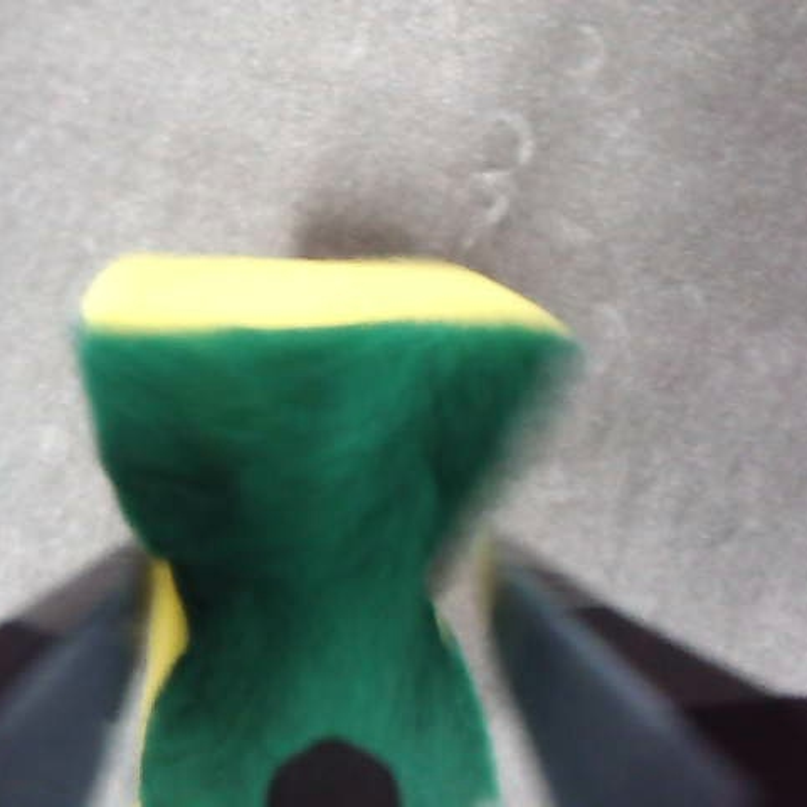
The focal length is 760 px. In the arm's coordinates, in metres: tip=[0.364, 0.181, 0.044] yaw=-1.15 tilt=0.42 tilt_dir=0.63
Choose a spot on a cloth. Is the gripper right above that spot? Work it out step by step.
Cloth: pixel (308, 538)
Where the gripper would land: (320, 547)
Offset right in the picture ≈ -0.001 m
Offset up in the picture ≈ 0.002 m
Picture right, in the arm's axes = (cos(yaw), sin(yaw)) = (cos(-1.15), sin(-1.15)) = (0.408, -0.913)
Picture up, in the arm's axes = (-sin(yaw), cos(yaw)) = (0.913, 0.408)
Move = offset right × picture right + offset up × picture up = -0.001 × (0.408, -0.913) + 0.002 × (0.913, 0.408) = (0.001, 0.002) m
Target = tip + move = (0.364, 0.181) + (0.001, 0.002) = (0.365, 0.183) m
Length of the move = √(0.001² + 0.002²) = 0.002 m
Lined up (within 0.02 m)? 0.002 < 0.02, so yes
